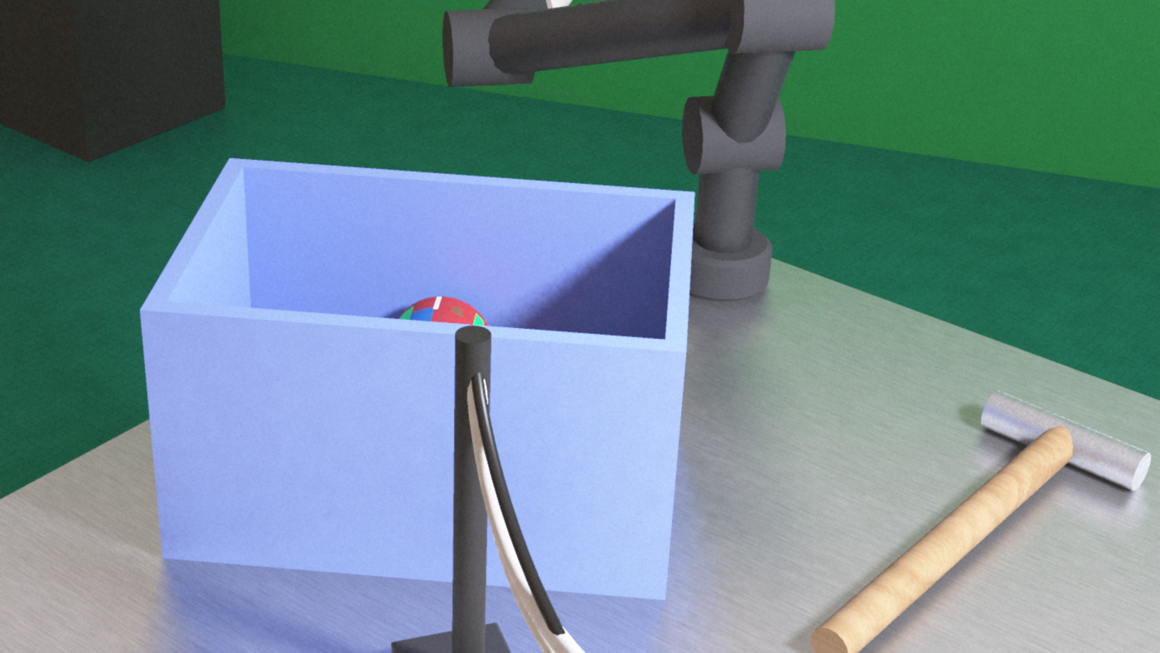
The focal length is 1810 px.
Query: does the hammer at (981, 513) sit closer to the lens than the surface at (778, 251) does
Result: yes
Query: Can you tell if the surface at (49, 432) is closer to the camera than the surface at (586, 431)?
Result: no
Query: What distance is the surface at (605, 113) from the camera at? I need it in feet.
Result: Around 12.9 feet.
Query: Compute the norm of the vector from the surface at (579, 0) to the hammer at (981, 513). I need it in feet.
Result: Roughly 9.4 feet.
